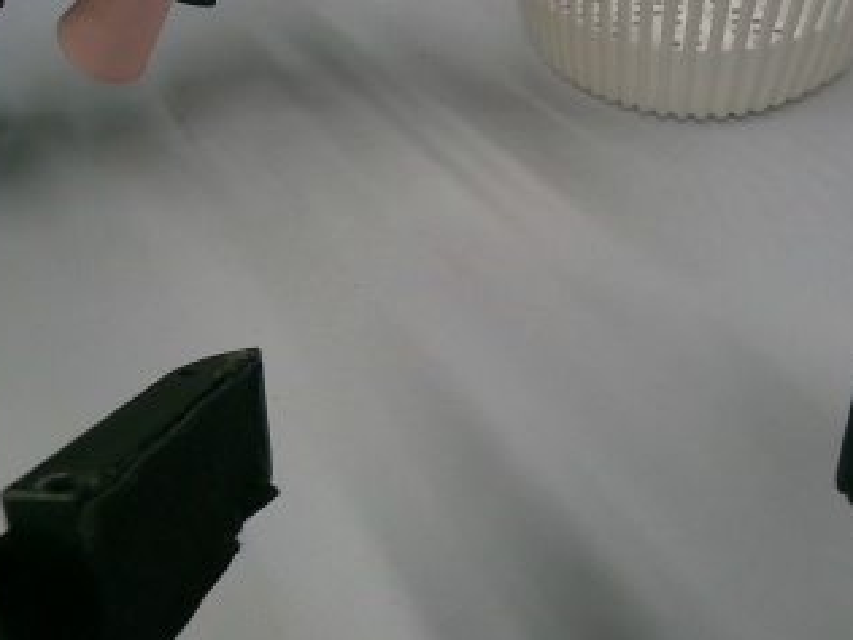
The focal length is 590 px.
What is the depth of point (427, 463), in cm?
16.6
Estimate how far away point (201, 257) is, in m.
0.23
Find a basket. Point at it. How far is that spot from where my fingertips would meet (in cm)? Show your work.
Where the fingertips would meet: at (539, 357), depth ≈ 11.2 cm
Basket: at (670, 58), depth ≈ 20.5 cm
Ahead = object depth - fingertip depth = 20.5 - 11.2 = 9.3 cm
Right of the fingertips ≈ 5.3 cm
Down from the fingertips ≈ -9.9 cm
Straight-line distance = √(ahead² + right² + down²) = √(9.3² + 5.3² + (-9.9)²) = 14.6 cm
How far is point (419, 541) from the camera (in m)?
0.15
